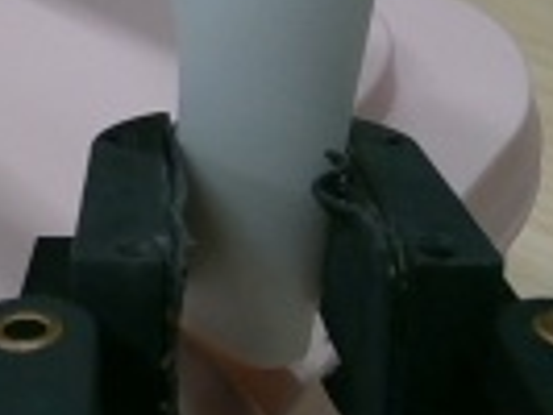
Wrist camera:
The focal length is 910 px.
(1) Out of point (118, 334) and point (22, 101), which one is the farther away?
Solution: point (22, 101)
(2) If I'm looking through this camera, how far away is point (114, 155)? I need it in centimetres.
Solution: 8.6
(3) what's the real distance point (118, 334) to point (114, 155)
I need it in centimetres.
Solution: 2.2
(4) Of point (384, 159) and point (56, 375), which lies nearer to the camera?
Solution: point (56, 375)
